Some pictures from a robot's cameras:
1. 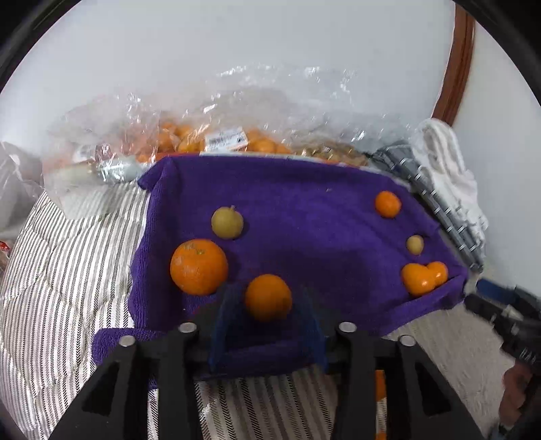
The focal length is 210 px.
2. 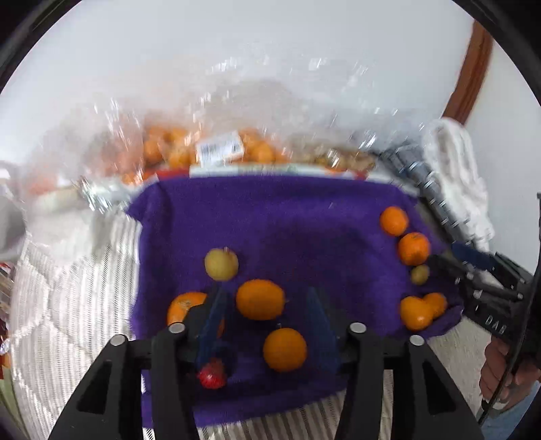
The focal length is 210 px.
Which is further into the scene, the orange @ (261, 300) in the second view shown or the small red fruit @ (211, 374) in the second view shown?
Looks like the orange.
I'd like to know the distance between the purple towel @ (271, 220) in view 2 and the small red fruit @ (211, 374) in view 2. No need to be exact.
Close to 154 mm.
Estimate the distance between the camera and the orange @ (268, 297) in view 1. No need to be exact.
About 112 mm from the camera.
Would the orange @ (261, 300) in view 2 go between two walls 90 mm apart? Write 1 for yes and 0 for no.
1
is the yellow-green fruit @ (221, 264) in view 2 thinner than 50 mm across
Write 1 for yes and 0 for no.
1
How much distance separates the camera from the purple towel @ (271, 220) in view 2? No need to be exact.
It's 215 mm away.
